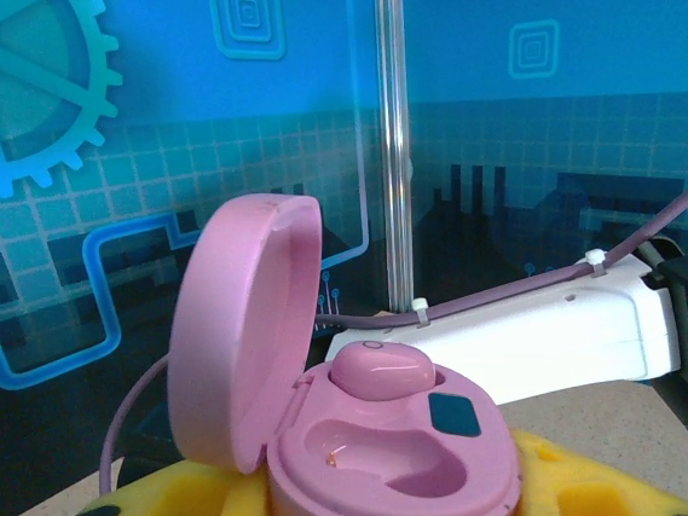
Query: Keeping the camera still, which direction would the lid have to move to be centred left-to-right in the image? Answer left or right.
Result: Right
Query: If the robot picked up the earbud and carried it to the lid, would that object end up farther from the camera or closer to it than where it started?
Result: Closer
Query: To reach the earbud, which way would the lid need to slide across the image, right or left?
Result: Right
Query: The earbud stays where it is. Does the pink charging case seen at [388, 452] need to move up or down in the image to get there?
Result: Up
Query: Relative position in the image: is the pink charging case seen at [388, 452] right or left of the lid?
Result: Right
